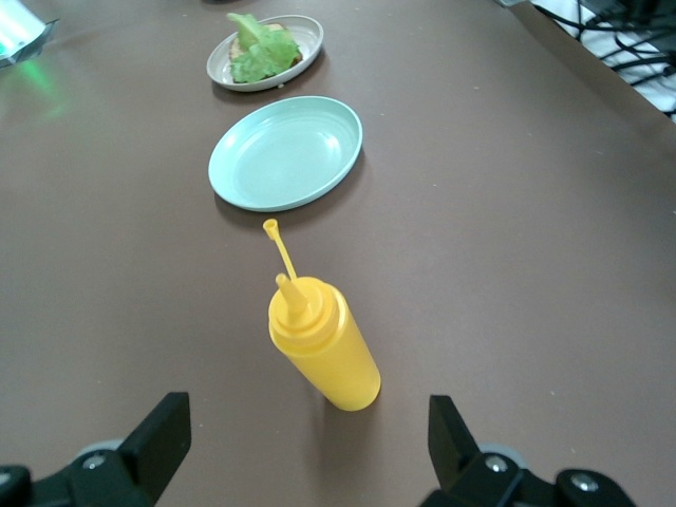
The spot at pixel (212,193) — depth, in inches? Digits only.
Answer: 20.8
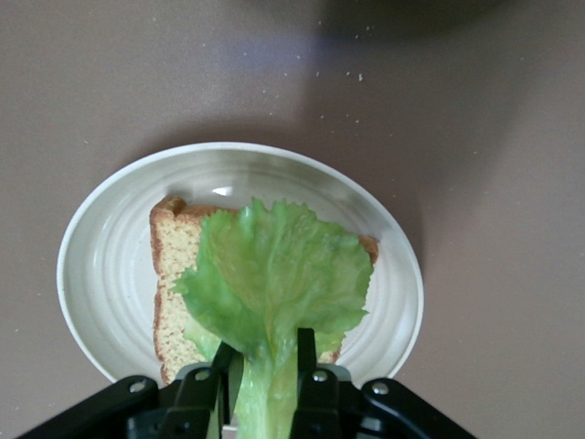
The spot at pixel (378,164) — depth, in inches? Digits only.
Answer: 7.2
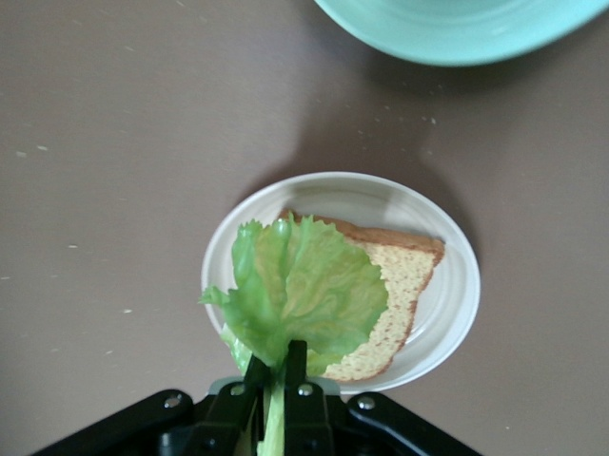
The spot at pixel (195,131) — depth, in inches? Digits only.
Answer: 9.8
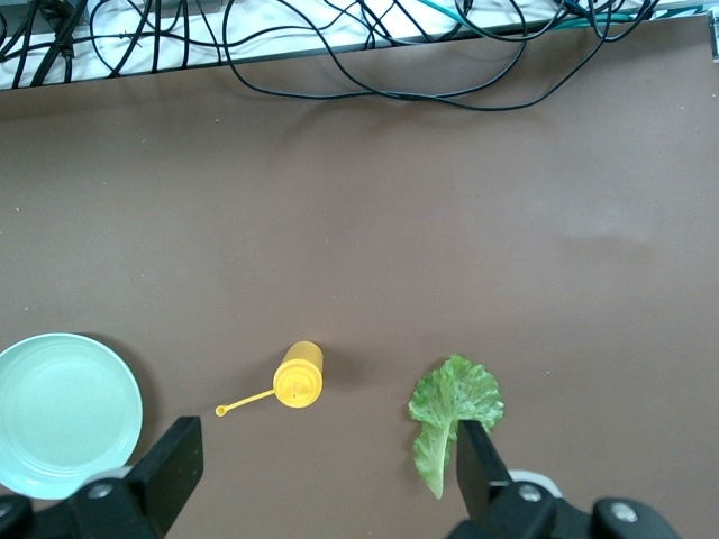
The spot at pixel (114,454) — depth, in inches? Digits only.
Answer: 21.0
